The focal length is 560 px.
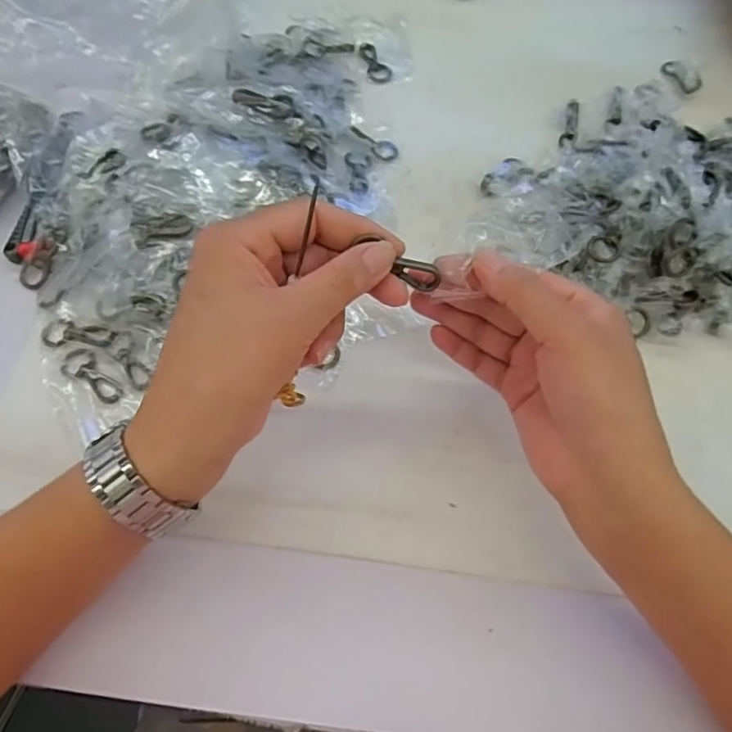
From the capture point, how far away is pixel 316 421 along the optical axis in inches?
14.31

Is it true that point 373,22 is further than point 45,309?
Yes

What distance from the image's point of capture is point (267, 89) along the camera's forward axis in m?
0.439

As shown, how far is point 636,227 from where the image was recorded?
1.270ft

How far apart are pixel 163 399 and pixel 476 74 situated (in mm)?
441

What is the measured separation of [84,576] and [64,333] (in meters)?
0.193

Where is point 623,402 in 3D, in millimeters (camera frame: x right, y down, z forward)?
(115, 16, 250)

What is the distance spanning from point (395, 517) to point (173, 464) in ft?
0.482

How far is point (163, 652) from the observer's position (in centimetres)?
29.9

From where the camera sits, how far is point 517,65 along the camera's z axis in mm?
527

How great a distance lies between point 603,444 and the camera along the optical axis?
0.823 feet

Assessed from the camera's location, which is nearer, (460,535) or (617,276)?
(460,535)

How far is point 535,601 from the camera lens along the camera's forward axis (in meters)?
0.312

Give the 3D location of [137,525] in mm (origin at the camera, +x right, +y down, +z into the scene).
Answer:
(-103, 72, 253)

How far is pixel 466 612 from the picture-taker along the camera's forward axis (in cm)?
31.8

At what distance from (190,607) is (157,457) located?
0.111 m

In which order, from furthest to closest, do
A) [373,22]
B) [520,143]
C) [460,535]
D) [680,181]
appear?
[373,22]
[520,143]
[680,181]
[460,535]

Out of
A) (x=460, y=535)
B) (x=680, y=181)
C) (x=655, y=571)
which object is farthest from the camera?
(x=680, y=181)

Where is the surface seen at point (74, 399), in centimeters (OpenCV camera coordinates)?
(-18.7, 2.1, 35.9)

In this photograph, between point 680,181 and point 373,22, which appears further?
point 373,22

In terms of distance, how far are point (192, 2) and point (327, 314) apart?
38.7cm

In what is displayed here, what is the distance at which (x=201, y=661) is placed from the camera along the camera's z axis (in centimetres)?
30.1

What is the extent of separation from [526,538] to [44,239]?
38.8cm
